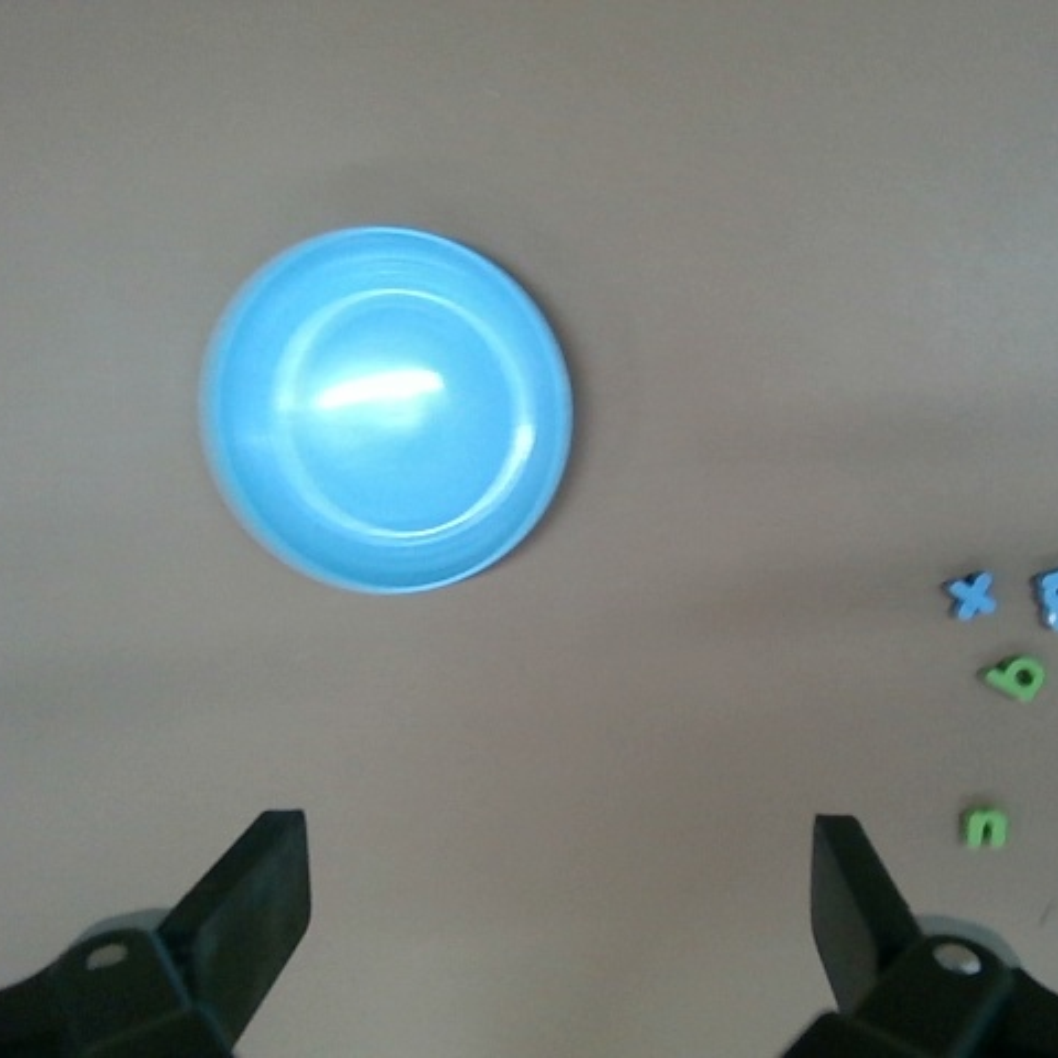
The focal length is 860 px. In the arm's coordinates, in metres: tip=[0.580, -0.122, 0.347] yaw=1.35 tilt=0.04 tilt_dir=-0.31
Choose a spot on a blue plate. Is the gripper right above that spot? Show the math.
Blue plate: pixel (389, 391)
Spot straight below the gripper: (598, 567)
Offset right in the image ~ -0.116 m
Offset up in the image ~ 0.105 m
Image right, in the arm's axes = (cos(yaw), sin(yaw)) = (cos(1.35), sin(1.35)) = (0.219, 0.976)
Image up, in the arm's axes = (-sin(yaw), cos(yaw)) = (-0.976, 0.219)
Move = offset right * image right + offset up * image up = -0.116 * (0.219, 0.976) + 0.105 * (-0.976, 0.219) = (-0.128, -0.090) m
New position = tip + move = (0.580, -0.122) + (-0.128, -0.090) = (0.452, -0.212) m
Distance to move = sqrt((-0.128)**2 + (-0.090)**2) = 0.156 m
Lined up (within 0.02 m)? 0.156 >= 0.02, so no
